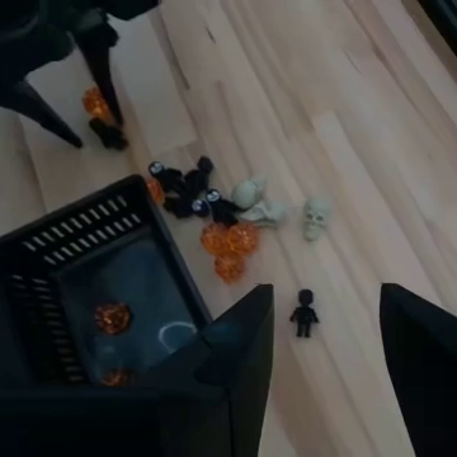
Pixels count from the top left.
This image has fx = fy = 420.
- Check whether the small skull at 315,217 sits less than 40 centimetres away from the jaw tips.
- Yes
- In order to align with the Halloween decoration at 221,208, should the arm translate left or right?
- Left for the Halloween decoration at 221,208.
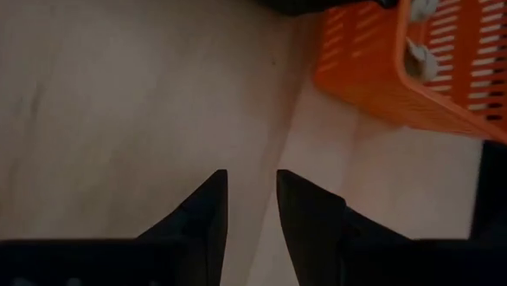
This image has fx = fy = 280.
- Check whether the basket at 438,73 sits less than 8.4 centimetres away from the jaw tips.
- No
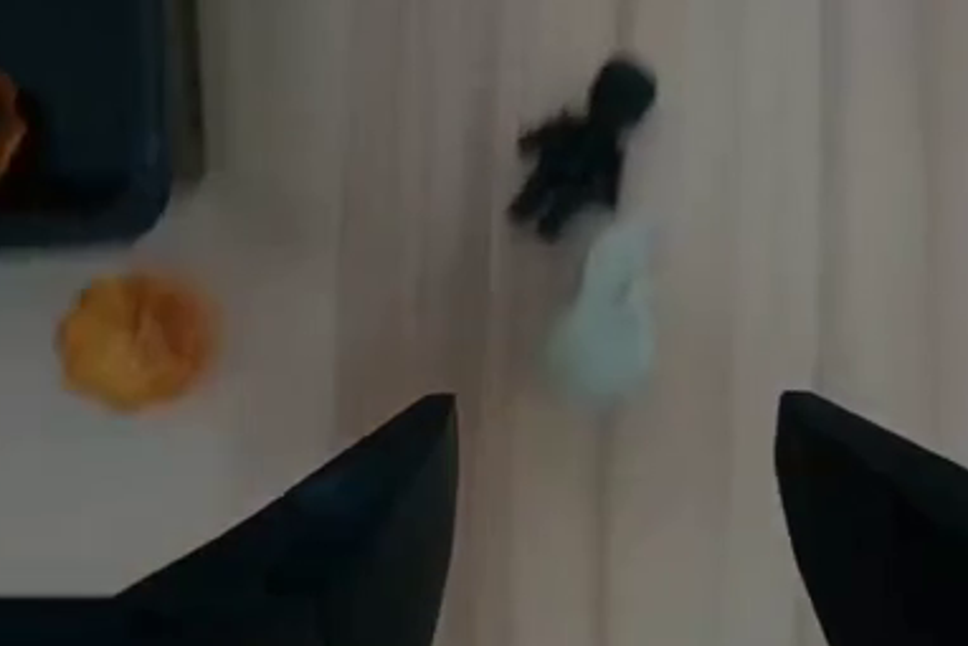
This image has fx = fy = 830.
- Check whether the cream trinket at 601,325 sits less than 6.2 centimetres away from the jaw tips.
- Yes
